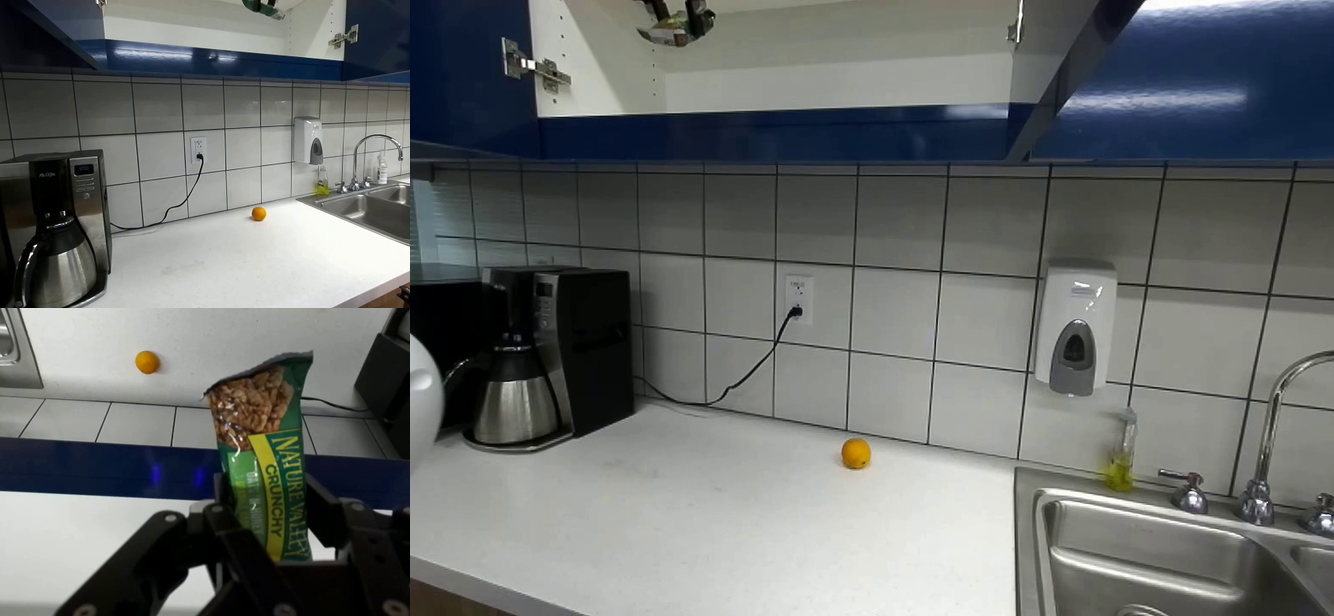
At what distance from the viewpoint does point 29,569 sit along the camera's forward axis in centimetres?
37.2

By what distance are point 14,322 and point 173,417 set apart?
47.9 cm

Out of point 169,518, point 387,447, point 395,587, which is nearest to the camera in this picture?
point 395,587

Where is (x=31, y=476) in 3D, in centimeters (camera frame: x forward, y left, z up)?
(29.3, 16.2, -1.4)

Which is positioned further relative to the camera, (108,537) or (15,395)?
(15,395)

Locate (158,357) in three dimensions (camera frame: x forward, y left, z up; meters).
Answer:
(0.871, 0.132, 0.293)

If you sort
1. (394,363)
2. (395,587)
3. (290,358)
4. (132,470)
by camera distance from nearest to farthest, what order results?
(395,587)
(290,358)
(132,470)
(394,363)

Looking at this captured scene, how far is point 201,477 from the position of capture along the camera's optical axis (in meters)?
0.31

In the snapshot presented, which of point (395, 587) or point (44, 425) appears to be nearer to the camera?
point (395, 587)

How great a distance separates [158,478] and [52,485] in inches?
3.81

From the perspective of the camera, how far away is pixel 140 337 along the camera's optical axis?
0.83 m

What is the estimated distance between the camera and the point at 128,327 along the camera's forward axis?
0.81 m

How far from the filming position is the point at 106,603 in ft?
0.26

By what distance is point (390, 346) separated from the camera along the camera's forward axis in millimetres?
763

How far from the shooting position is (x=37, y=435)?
2.762 feet

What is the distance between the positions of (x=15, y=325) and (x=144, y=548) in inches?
37.05

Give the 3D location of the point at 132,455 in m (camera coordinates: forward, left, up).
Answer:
(0.323, 0.075, 0.007)

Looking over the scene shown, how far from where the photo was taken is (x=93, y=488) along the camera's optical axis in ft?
0.95

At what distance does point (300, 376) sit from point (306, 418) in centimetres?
88.0

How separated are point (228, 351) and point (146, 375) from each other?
0.24 meters

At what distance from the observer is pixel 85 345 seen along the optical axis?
2.789 feet

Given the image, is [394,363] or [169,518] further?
[394,363]

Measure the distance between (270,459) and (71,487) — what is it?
0.686 ft
